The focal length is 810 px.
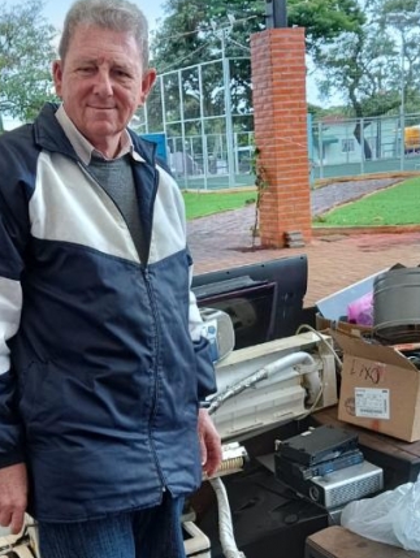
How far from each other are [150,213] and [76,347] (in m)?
0.34

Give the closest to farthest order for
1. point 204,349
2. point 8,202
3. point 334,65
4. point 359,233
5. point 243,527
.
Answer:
point 8,202 < point 204,349 < point 243,527 < point 359,233 < point 334,65

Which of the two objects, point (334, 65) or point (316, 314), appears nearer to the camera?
point (316, 314)

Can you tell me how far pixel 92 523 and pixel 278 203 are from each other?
879 cm

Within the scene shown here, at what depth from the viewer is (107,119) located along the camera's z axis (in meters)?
1.68

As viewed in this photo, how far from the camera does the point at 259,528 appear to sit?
2.47 m

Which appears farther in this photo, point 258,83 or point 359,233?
point 359,233

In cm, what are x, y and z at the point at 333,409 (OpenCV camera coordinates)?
(45, 48, 296)

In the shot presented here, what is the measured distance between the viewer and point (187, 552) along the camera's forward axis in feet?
7.06

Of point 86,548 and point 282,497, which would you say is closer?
point 86,548

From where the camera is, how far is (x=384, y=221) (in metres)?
13.4

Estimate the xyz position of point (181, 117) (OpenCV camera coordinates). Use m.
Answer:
(-0.78, -4.22, 22.03)

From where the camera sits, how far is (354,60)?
3470 centimetres

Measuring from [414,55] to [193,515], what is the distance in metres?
38.9

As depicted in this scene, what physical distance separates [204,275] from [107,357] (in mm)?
1232

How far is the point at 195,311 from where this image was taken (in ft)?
6.67

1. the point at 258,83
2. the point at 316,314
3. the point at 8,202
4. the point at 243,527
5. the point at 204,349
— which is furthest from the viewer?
the point at 258,83

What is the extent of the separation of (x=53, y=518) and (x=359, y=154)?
25.1 m

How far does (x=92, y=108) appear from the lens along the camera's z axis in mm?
1674

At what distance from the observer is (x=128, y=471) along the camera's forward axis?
164cm

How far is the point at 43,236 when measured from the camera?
1593 mm

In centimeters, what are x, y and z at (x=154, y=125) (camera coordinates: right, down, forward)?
(-172, -460, 2514)

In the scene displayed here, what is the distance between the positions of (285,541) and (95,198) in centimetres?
132
